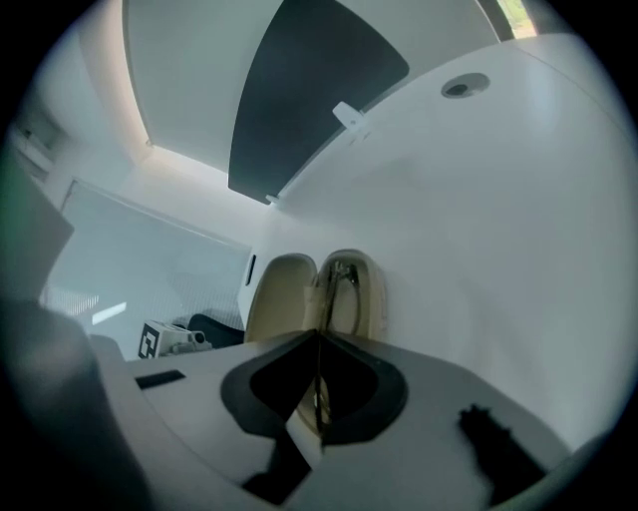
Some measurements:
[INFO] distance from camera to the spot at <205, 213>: 79.6 centimeters
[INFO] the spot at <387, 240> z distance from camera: 13.4 centimeters
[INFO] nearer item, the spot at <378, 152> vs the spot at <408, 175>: the spot at <408, 175>
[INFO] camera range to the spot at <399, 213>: 13.1 centimeters
